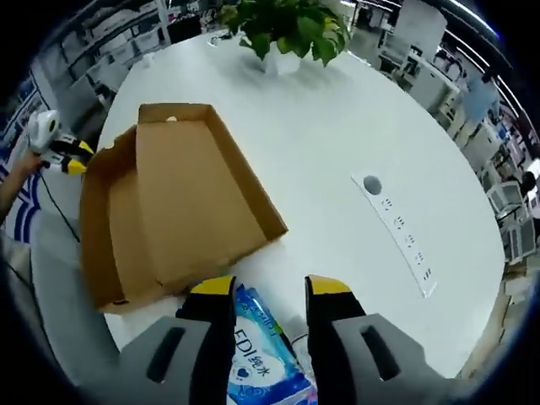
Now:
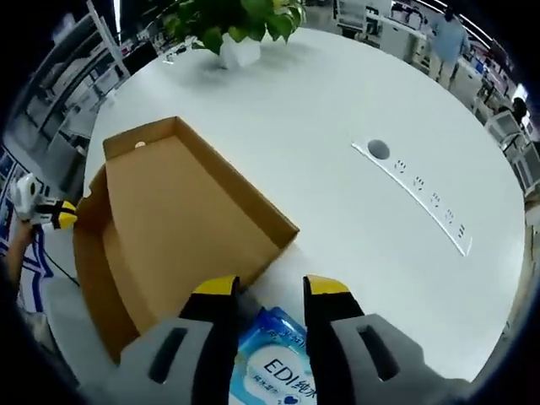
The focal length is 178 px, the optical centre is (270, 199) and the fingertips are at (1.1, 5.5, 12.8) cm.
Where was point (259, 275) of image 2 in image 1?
[243, 257]
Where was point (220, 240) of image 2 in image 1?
[223, 220]
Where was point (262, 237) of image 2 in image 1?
[256, 228]
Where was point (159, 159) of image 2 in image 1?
[186, 138]
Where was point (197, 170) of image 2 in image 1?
[217, 158]
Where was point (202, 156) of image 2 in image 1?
[225, 148]
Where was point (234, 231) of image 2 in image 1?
[236, 216]
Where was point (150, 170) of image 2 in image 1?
[177, 146]
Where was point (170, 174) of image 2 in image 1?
[194, 154]
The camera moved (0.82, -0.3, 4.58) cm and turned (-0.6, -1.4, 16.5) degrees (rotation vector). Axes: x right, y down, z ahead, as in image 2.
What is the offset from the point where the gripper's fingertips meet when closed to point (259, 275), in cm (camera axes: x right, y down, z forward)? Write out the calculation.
Same point in image 1: (243, 257)
Lens distortion: too large to triangulate
Depth by eye ≈ 16.1 cm
Right of the camera ≈ -1.1 cm
Down from the camera ≈ 7.3 cm
Offset = (right, down, depth) - fingertips = (-1.1, 7.3, 16.1) - (1.1, 5.5, 12.8) = (-2.2, 1.8, 3.3) cm
Between the fingers? no
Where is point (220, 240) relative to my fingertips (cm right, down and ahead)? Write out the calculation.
Same point in image 1: (223, 220)
Lens distortion: too large to triangulate
Depth by eye ≈ 18.5 cm
Right of the camera ≈ -5.5 cm
Down from the camera ≈ 4.4 cm
Offset = (right, down, depth) - fingertips = (-5.5, 4.4, 18.5) - (1.1, 5.5, 12.8) = (-6.6, -1.1, 5.7) cm
Between the fingers? no
